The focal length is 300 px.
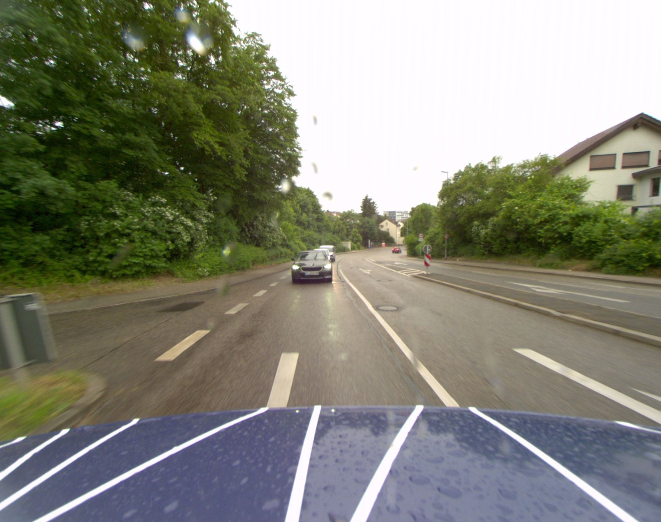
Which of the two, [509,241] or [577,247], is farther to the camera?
[509,241]

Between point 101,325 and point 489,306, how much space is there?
9.62m

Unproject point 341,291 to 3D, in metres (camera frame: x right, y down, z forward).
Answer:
(0.34, 1.16, 11.47)

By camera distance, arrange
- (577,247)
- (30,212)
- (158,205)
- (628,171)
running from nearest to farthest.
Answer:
(30,212), (158,205), (577,247), (628,171)

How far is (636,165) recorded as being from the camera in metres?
28.7

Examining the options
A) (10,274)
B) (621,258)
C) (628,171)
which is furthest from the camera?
(628,171)

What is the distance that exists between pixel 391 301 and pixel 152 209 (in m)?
10.9

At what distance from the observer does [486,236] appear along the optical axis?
2622cm

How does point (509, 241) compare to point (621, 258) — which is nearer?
point (621, 258)

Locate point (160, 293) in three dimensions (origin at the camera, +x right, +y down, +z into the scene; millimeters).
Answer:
(-6740, 1246, 11560)

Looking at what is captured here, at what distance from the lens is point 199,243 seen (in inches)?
562

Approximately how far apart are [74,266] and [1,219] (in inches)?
92.3

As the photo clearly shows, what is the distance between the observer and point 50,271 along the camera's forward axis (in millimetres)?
9663

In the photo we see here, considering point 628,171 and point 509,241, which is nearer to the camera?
point 509,241

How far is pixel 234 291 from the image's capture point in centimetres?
1265

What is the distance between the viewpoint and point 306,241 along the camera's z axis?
4869 centimetres

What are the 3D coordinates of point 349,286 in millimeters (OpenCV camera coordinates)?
(753, 1077, 12995)

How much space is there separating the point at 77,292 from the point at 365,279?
38.6 feet

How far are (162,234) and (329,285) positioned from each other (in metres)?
7.60

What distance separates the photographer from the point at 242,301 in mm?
9748

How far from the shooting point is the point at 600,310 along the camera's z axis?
767 cm

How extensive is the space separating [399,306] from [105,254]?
412 inches

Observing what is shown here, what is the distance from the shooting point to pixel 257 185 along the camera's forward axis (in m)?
21.1
